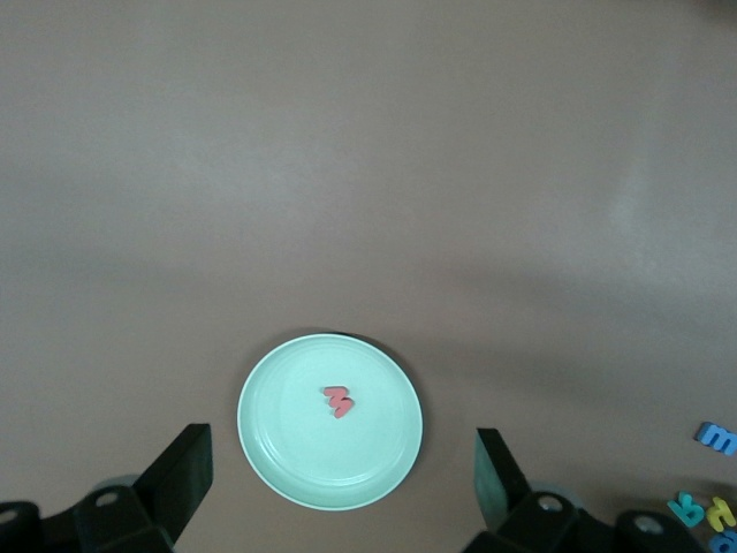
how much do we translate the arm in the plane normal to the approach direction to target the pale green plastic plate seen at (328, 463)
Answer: 3.9 centimetres to the left; 17.3 centimetres down.
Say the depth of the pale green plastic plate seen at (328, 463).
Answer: ~50.5 centimetres.
